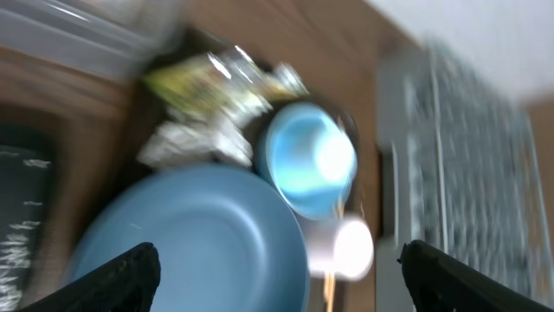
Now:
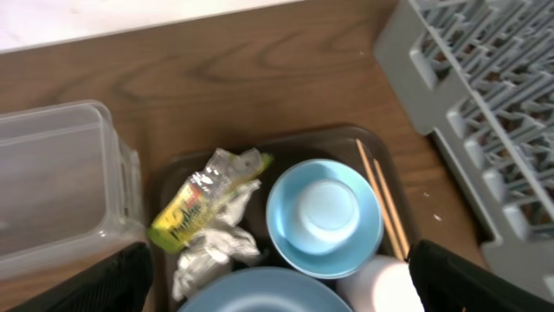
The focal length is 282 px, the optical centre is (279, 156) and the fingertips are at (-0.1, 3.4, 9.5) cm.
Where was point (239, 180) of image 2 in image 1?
[255, 92]
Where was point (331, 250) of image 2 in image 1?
[302, 193]
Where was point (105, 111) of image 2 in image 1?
out of view
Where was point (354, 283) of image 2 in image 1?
[313, 231]
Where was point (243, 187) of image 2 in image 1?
[256, 101]
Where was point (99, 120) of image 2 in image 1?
out of view
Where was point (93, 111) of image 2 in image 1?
out of view
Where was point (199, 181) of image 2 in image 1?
[217, 67]
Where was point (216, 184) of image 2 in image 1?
[232, 81]
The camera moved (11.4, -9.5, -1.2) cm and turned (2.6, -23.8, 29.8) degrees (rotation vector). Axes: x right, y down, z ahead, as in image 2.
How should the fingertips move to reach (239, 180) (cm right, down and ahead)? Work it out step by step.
Same point in image 1: (255, 92)
Lens distortion: small
Without the rotation = (255, 92) rotated by (-2.6, 23.8, -29.8) degrees = (343, 94)
Shift in x = 343 - 239 = 104 px
Pixels from centre = 343 - 279 = 64 px
Depth = (focal length * move right - pixels from centre * move ahead) / shift = (282 * 11.4 - 64 * (-1.2)) / 104 = (3214.8 - (-76.8)) / 104 = 3291.6 / 104 = 31.6 cm
Right of the camera = (x - centre x) * depth / focal length = (239 - 279) * 31.6 / 282 = -4.5 cm
Down from the camera = (y - centre y) * depth / focal length = (180 - 156) * 31.6 / 282 = 2.7 cm
Offset = (right, down, depth) - fingertips = (-4.5, 2.7, 31.6) - (-0.1, 3.4, 9.5) = (-4.4, -0.7, 22.1) cm
If I closed now, would that point be between the fingertips? no
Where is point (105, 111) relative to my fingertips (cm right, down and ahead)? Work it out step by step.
Same point in image 1: out of view, so can't triangulate
Depth: about 26.9 cm
Right of the camera: about -16.8 cm
Down from the camera: about -4.4 cm
Offset = (right, down, depth) - fingertips = (-16.8, -4.4, 26.9) - (-0.1, 3.4, 9.5) = (-16.7, -7.8, 17.4) cm
If I closed now, would that point be between the fingertips? no
